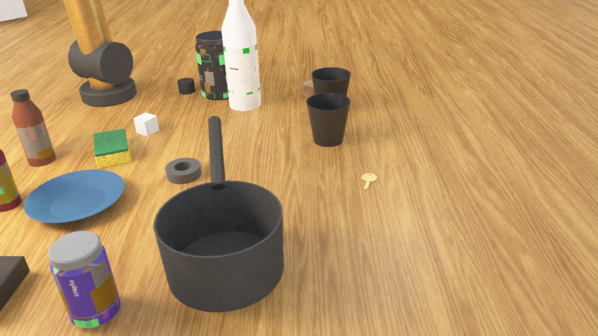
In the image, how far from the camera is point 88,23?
112.1cm

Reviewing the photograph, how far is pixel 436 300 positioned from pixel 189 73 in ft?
3.28

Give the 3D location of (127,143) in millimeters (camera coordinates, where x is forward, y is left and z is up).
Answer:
(972, 339, 48)

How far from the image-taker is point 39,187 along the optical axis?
867mm

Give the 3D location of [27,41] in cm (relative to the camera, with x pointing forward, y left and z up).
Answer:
(170.9, 93.9, 44.0)

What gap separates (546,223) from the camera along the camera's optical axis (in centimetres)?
77.5

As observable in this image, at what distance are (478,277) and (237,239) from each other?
351mm

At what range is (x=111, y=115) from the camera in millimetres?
1163

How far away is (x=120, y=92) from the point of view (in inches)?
47.45

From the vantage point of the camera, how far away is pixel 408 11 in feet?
6.29

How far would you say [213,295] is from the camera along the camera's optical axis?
24.36 inches

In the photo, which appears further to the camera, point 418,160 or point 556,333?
point 418,160

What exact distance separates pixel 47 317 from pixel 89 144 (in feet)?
1.60

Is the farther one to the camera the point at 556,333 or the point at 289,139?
the point at 289,139

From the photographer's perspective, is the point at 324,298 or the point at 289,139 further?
the point at 289,139

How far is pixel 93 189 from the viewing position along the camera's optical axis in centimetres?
88.5

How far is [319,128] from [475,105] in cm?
42.1
